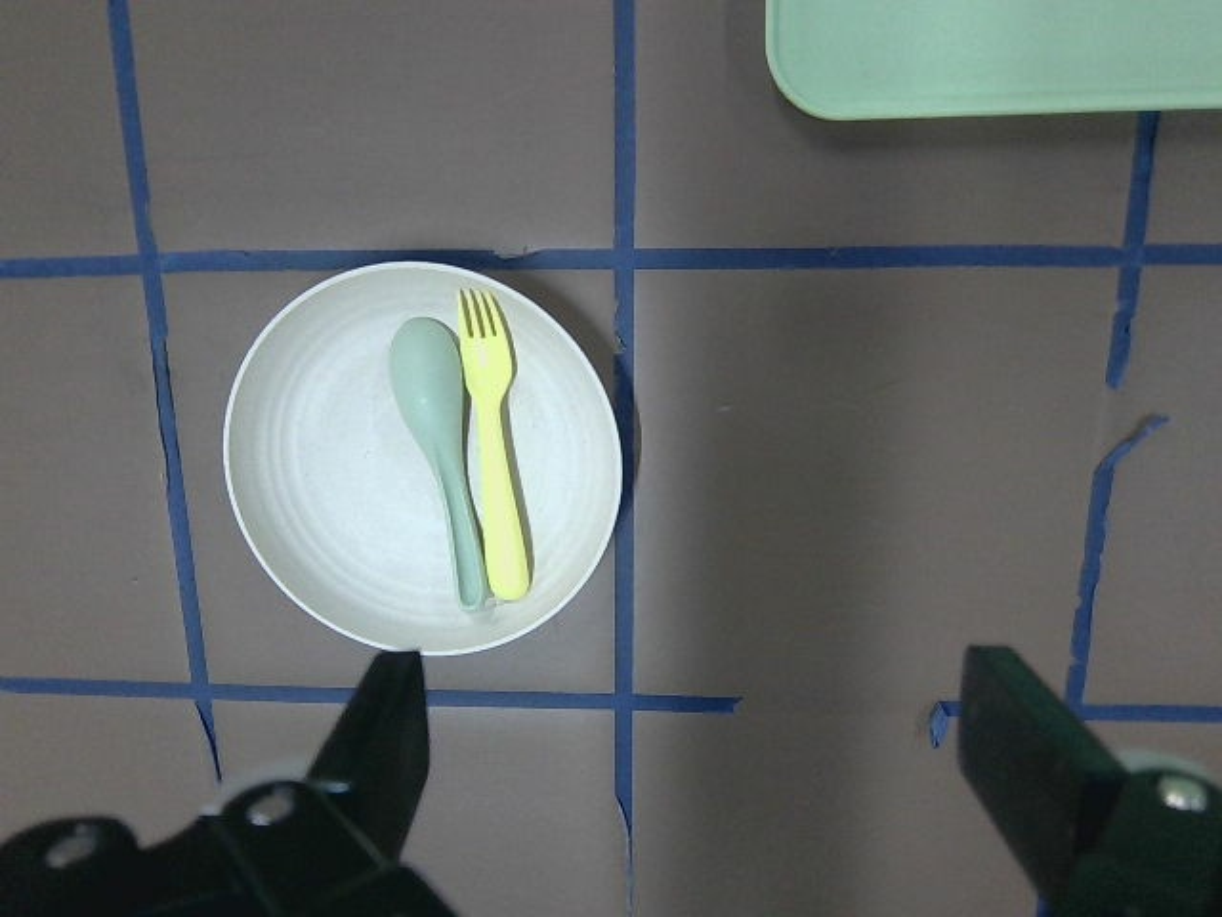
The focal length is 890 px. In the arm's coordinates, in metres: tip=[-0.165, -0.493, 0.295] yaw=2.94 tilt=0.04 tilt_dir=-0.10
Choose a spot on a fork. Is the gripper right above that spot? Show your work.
Fork: at (485, 348)
Going straight down, the gripper lands at: (686, 409)
Gap right in the picture ≈ -0.096 m
Gap up in the picture ≈ 0.032 m
Picture right, in the arm's axes = (cos(yaw), sin(yaw)) = (cos(2.94), sin(2.94)) = (-0.980, 0.200)
Picture up, in the arm's axes = (-sin(yaw), cos(yaw)) = (-0.200, -0.980)
Move = gap right × picture right + gap up × picture up = -0.096 × (-0.980, 0.200) + 0.032 × (-0.200, -0.980) = (0.088, -0.051) m
New position = tip + move = (-0.165, -0.493) + (0.088, -0.051) = (-0.077, -0.544) m
Distance to move = √(0.088² + (-0.051)²) = 0.102 m
Lined up (within 0.02 m)? 0.102 ≥ 0.02, so no
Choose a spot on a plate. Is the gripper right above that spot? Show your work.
Plate: at (329, 478)
Going straight down, the gripper lands at: (686, 409)
Gap right in the picture ≈ -0.186 m
Gap up in the picture ≈ -0.036 m
Picture right, in the arm's axes = (cos(yaw), sin(yaw)) = (cos(2.94), sin(2.94)) = (-0.980, 0.200)
Picture up, in the arm's axes = (-sin(yaw), cos(yaw)) = (-0.200, -0.980)
Move = gap right × picture right + gap up × picture up = -0.186 × (-0.980, 0.200) + (-0.036) × (-0.200, -0.980) = (0.189, -0.002) m
New position = tip + move = (-0.165, -0.493) + (0.189, -0.002) = (0.024, -0.495) m
Distance to move = √(0.189² + (-0.002)²) = 0.189 m
Lined up (within 0.02 m)? 0.189 ≥ 0.02, so no
